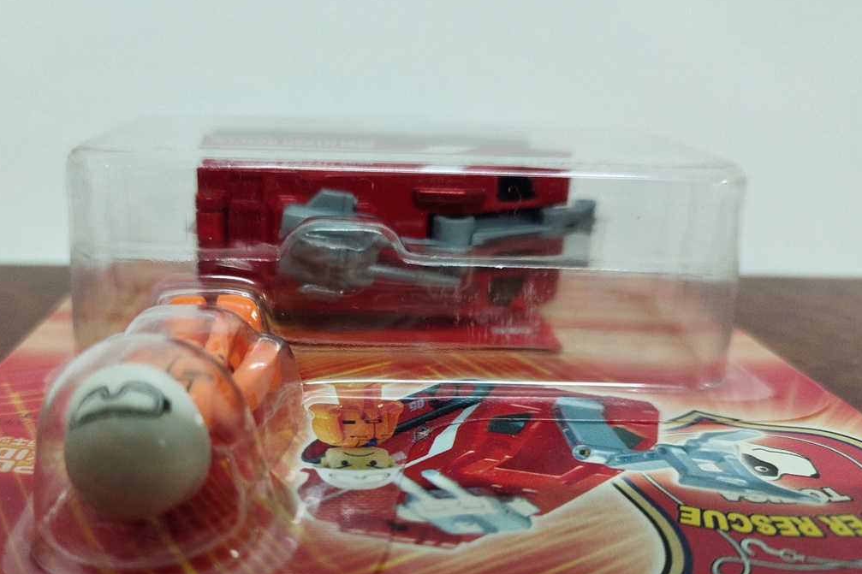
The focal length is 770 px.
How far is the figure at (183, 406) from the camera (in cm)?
11.3
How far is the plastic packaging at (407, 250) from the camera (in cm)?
16.9
